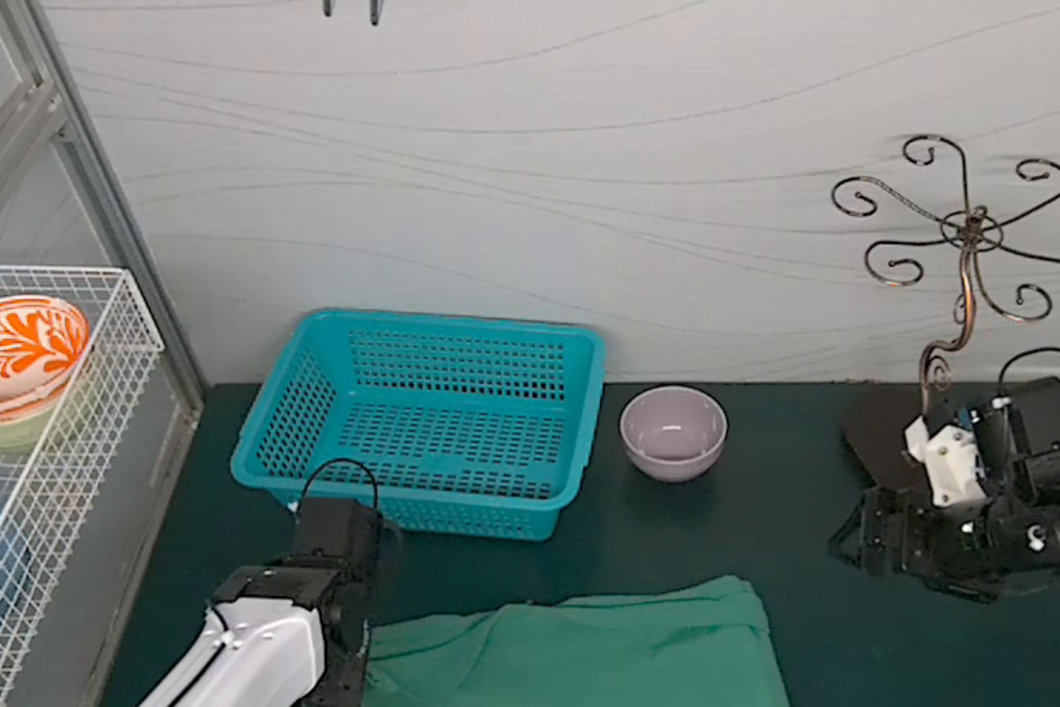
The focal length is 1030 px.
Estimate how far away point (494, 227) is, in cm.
109.8
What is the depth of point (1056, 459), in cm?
66.7
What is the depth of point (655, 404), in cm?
112.8
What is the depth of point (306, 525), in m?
0.735
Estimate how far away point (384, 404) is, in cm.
121.4
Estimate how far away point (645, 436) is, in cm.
113.8
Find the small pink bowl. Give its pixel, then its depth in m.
(672, 432), 1.145 m
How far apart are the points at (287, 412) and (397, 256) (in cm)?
20.6
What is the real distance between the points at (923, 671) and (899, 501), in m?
0.286
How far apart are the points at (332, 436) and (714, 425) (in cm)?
43.5
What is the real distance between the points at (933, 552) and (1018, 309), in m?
0.229
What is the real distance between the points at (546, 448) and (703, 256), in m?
0.278
